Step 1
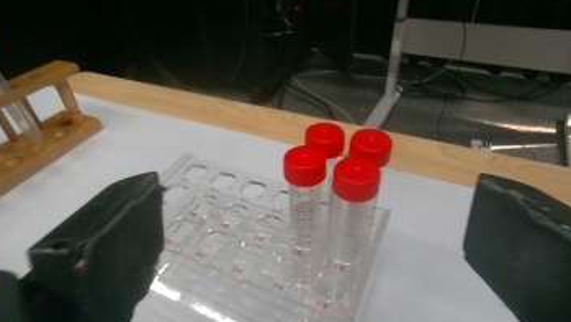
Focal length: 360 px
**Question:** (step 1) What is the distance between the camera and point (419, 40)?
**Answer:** I'd say 1.54 metres.

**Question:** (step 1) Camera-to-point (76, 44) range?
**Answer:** 1.35 metres.

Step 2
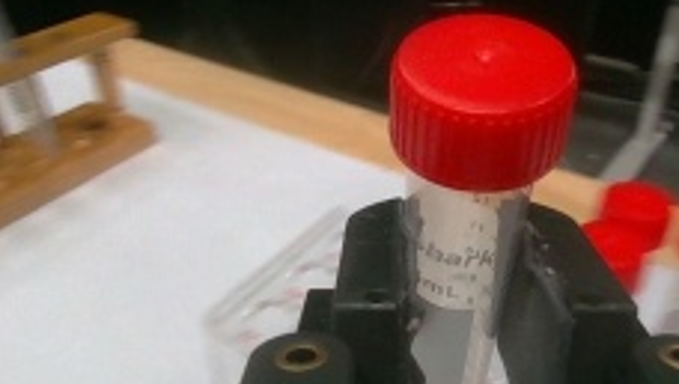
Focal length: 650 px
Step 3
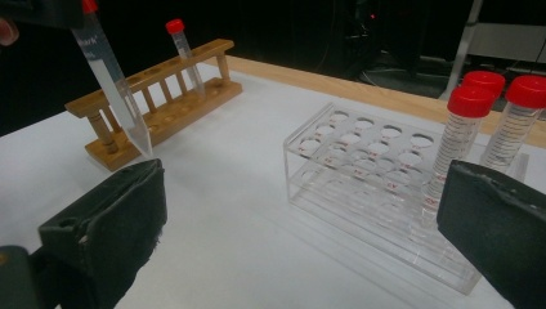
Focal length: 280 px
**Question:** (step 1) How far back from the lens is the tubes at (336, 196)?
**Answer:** It's roughly 0.16 metres from the lens.

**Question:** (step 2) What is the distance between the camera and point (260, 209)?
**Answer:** About 0.40 metres from the camera.

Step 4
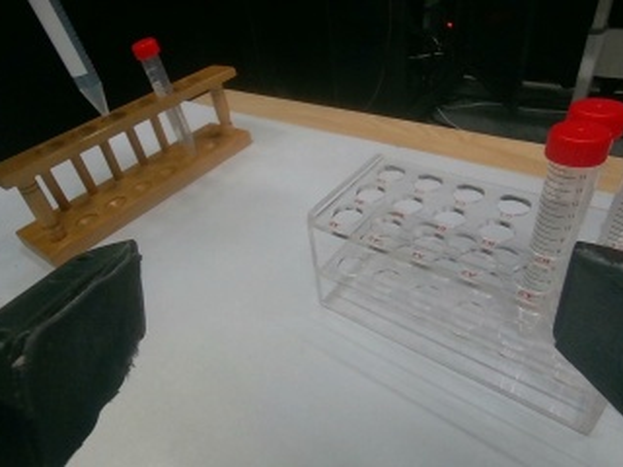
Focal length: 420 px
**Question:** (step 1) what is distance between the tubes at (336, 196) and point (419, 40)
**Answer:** It comes to 1.58 metres.

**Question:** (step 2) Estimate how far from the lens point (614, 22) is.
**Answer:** Close to 1.94 metres.

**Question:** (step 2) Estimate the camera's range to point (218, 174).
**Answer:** Point (218, 174) sits about 0.43 metres away.

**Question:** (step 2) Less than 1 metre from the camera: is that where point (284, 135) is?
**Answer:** yes

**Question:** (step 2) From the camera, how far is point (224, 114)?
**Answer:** About 0.50 metres.

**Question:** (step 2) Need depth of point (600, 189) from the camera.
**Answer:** 0.44 metres.

